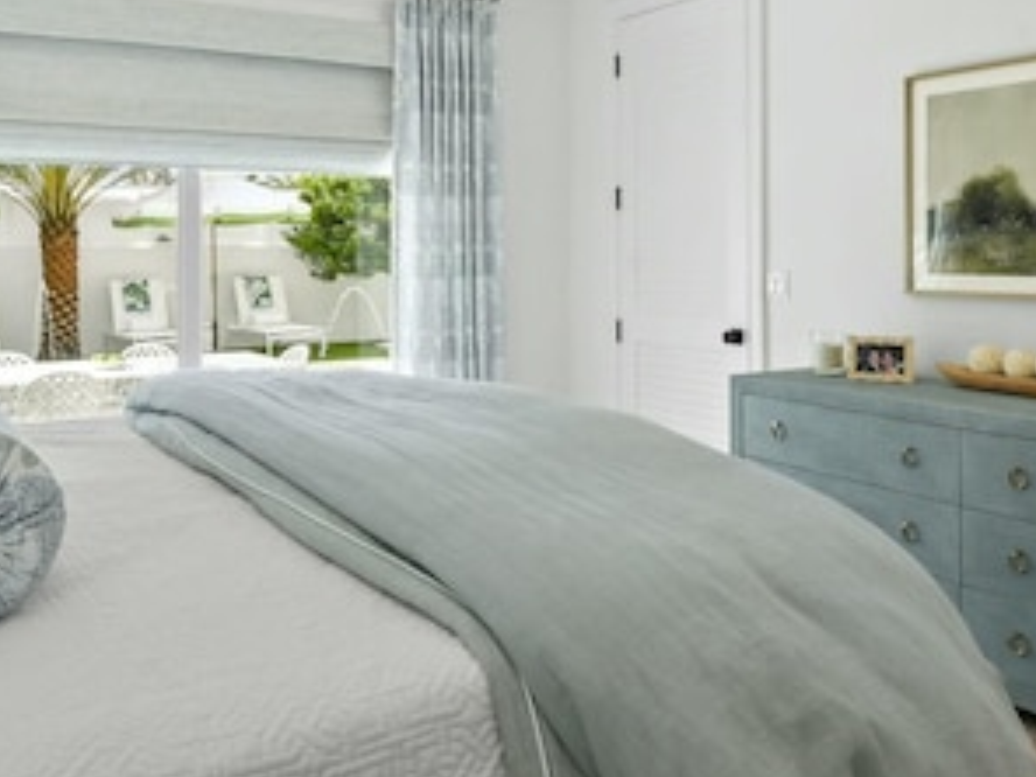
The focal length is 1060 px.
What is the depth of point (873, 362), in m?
3.201
